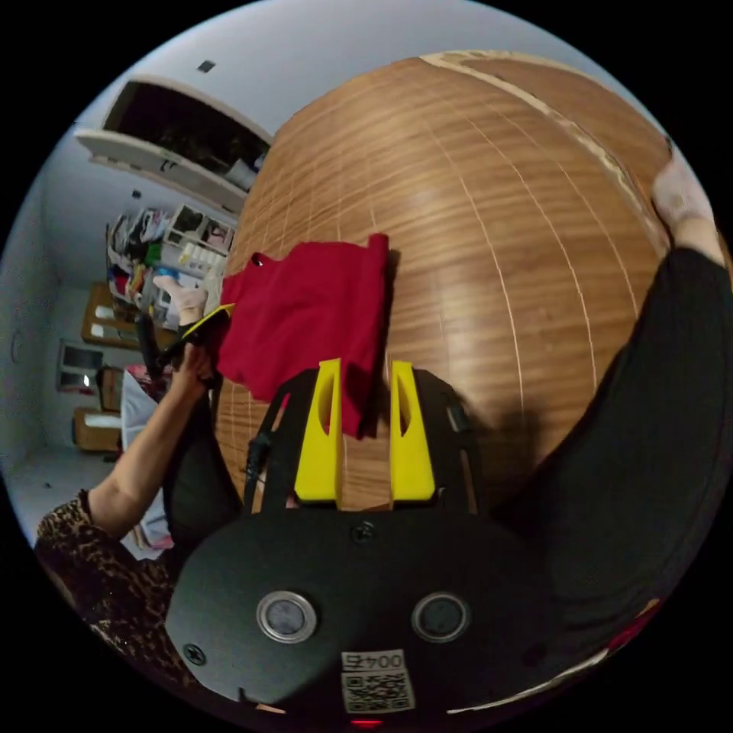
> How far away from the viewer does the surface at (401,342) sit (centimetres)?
21.5 cm
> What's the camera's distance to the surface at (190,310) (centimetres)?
59.5 cm
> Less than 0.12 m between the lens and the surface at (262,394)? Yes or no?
no
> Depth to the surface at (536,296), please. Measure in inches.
5.9 in
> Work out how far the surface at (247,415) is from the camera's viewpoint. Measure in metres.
0.348 m
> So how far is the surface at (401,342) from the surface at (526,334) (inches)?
4.7 in
